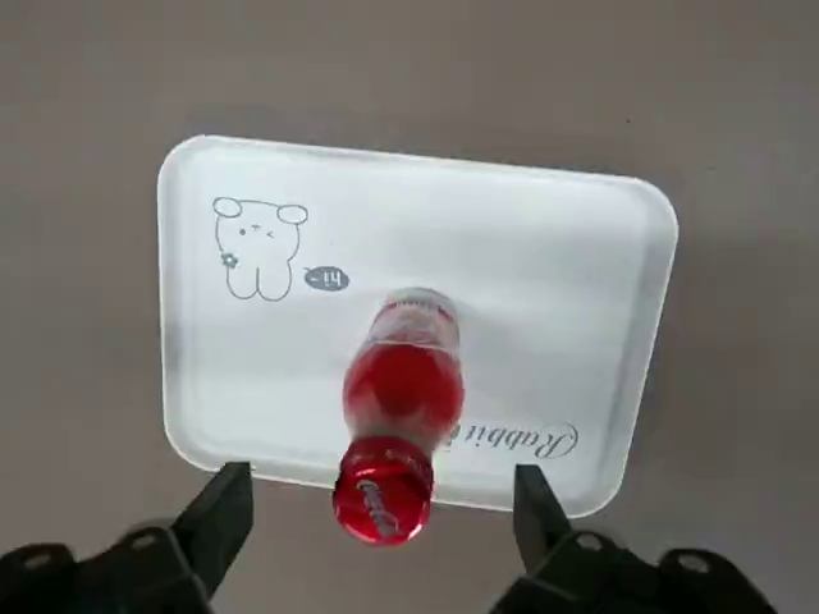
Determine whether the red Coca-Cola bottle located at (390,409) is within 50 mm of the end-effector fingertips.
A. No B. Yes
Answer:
B
